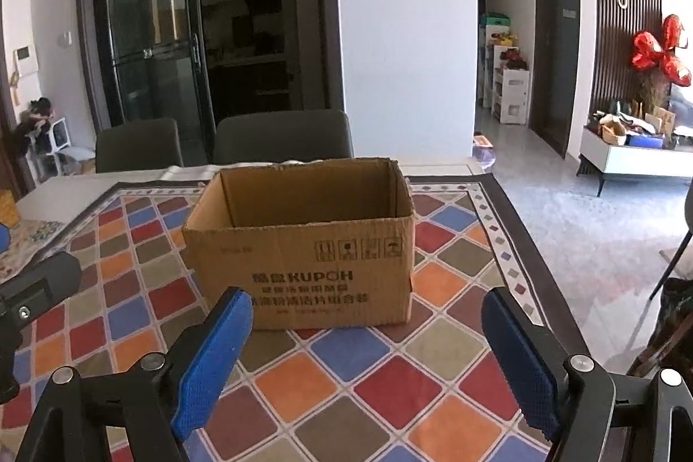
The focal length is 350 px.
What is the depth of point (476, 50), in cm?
139.5
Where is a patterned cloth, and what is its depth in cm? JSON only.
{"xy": [397, 431], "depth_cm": 26.7}
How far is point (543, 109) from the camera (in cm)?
323.0
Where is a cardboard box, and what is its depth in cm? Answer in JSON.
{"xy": [319, 241], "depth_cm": 31.7}
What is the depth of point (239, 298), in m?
0.106
